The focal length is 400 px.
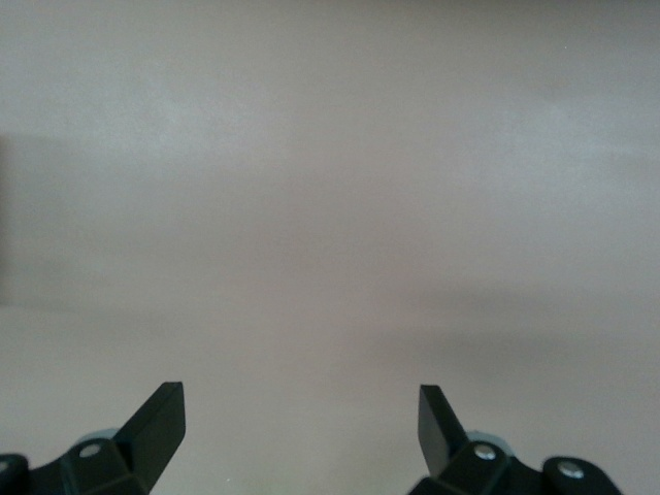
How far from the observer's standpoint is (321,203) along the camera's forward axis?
0.568 meters

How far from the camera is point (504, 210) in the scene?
22.46 inches

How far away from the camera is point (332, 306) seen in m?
0.591

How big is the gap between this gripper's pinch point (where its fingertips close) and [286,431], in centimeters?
51.3

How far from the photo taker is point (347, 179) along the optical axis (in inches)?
22.19

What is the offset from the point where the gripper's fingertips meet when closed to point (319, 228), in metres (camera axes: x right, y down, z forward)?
(-0.008, -0.089, 0.410)

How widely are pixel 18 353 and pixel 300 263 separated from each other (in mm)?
453

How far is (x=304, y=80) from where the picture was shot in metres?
0.544

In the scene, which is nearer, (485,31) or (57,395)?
(485,31)

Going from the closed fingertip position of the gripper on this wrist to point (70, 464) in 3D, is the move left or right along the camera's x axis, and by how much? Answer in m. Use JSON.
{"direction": "left", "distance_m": 0.054}

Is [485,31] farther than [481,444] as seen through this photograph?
Yes

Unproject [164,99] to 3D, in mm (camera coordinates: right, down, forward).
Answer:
(-232, -206, 547)

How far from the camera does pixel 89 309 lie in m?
0.591

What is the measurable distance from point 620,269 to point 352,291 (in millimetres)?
397

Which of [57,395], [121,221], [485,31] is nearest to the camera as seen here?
[485,31]

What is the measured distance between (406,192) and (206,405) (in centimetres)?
44.3

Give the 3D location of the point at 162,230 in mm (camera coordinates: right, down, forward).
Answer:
(-245, -27, 573)

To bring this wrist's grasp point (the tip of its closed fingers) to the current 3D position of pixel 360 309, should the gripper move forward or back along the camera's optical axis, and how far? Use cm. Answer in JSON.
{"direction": "forward", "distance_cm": 42.8}

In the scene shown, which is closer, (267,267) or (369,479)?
(267,267)

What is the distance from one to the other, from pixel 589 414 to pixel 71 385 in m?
0.804

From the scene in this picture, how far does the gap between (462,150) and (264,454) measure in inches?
21.67

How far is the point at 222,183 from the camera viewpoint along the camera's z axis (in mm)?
563

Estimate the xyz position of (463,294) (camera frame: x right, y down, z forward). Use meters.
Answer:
(0.193, 0.067, 0.588)

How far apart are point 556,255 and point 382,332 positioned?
27.9 cm

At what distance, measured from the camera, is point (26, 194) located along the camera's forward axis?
0.565 m

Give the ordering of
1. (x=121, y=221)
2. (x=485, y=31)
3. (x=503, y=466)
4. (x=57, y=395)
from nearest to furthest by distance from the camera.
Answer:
(x=503, y=466)
(x=485, y=31)
(x=121, y=221)
(x=57, y=395)

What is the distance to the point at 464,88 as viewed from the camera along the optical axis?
1.789 feet
